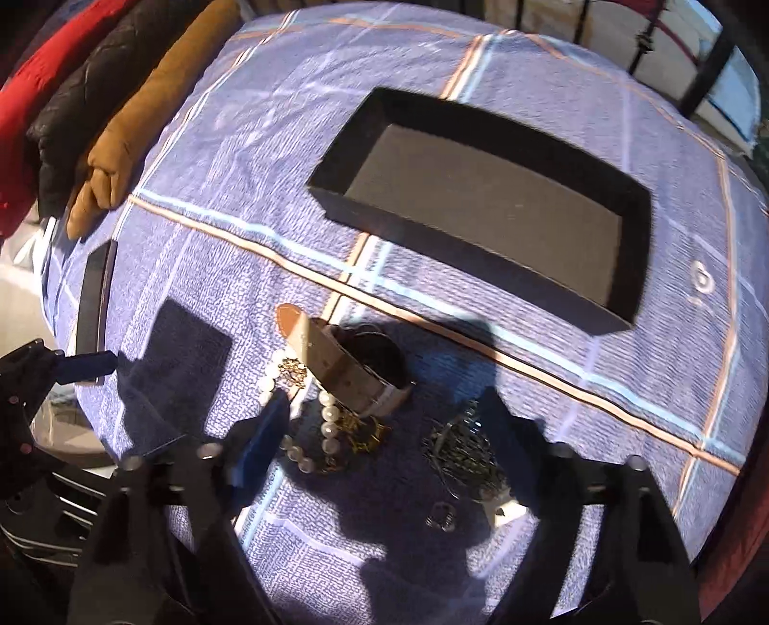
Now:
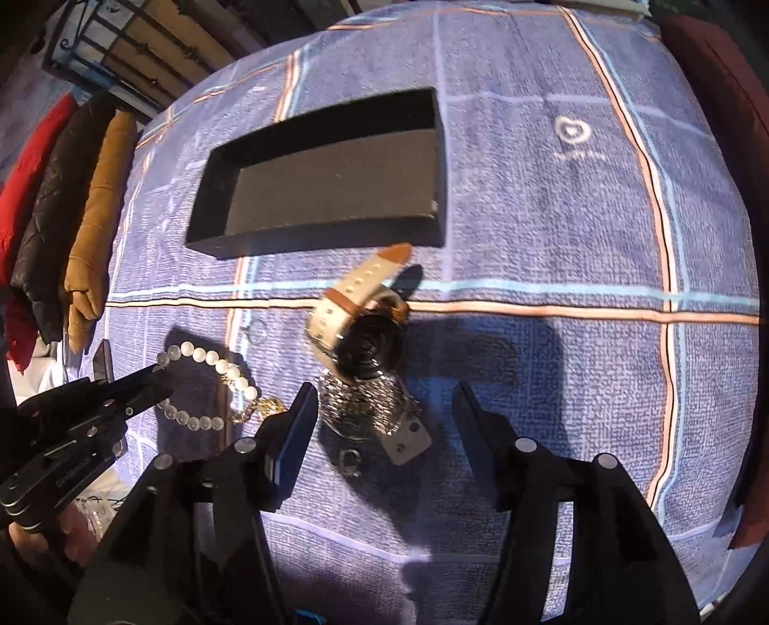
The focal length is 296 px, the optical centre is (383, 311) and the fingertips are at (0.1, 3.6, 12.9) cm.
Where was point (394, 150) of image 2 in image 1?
[575, 212]
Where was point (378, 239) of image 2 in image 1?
[545, 302]
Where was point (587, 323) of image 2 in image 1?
[656, 441]
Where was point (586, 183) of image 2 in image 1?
[694, 330]
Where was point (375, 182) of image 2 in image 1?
[556, 238]
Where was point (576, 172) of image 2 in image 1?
[693, 317]
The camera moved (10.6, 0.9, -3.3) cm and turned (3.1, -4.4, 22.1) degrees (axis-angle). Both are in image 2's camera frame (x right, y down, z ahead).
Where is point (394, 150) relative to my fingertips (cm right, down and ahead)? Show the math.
In image 1: (575, 212)
Lens distortion: too large to triangulate
Estimated depth ≈ 19.1 cm
Right of the camera ≈ 0.8 cm
Down from the camera ≈ -11.6 cm
From the fingertips = (right, down, depth) - fingertips = (0.8, -11.6, 19.1) - (0.1, 3.6, 12.9) = (0.7, -15.2, 6.2) cm
Between the fingers? no
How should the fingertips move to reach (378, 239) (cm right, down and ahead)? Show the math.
In image 1: (545, 302)
Lens distortion: too large to triangulate
Estimated depth ≈ 17.3 cm
Right of the camera = (x - centre x) * depth / focal length = (378 - 383) * 17.3 / 296 = -0.3 cm
Down from the camera = (y - centre y) * depth / focal length = (239 - 311) * 17.3 / 296 = -4.2 cm
From the fingertips = (right, down, depth) - fingertips = (-0.3, -4.2, 17.3) - (0.1, 3.6, 12.9) = (-0.4, -7.8, 4.4) cm
Between the fingers? no
